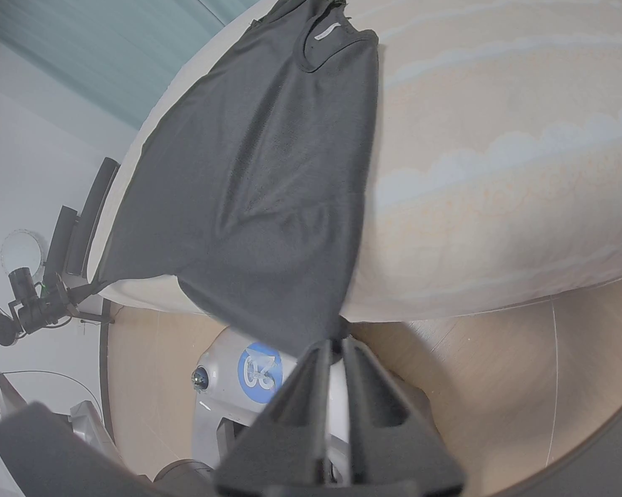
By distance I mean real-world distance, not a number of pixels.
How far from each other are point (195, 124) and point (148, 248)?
0.663 ft

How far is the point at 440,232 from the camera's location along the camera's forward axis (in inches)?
3.45

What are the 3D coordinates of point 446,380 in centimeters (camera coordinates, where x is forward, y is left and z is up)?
(34.6, -26.0, -26.6)

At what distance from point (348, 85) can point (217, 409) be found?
498 millimetres

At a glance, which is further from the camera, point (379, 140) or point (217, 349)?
point (217, 349)

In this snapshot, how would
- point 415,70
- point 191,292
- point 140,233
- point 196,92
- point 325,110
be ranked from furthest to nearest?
point 196,92
point 140,233
point 191,292
point 325,110
point 415,70

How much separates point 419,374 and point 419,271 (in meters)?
0.397

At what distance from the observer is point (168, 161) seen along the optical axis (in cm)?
31.4

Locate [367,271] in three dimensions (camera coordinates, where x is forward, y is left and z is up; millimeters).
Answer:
(114, -30, -13)

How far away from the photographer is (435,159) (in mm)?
86

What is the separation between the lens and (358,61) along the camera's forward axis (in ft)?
0.411

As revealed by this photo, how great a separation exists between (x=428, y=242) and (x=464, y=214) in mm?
21

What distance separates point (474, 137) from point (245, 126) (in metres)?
0.197

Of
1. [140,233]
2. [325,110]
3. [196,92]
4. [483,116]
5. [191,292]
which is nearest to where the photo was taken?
[483,116]

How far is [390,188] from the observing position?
0.097 m

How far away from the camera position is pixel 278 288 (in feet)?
0.435

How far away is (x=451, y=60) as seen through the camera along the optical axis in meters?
0.088

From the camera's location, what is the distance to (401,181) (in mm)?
94

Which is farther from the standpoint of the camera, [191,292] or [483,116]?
[191,292]

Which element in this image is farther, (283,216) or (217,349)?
(217,349)

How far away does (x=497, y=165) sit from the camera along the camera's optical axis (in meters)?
0.070

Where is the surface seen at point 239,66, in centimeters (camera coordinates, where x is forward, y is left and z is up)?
(27.0, 12.1, 28.4)

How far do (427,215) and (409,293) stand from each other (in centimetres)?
5.1
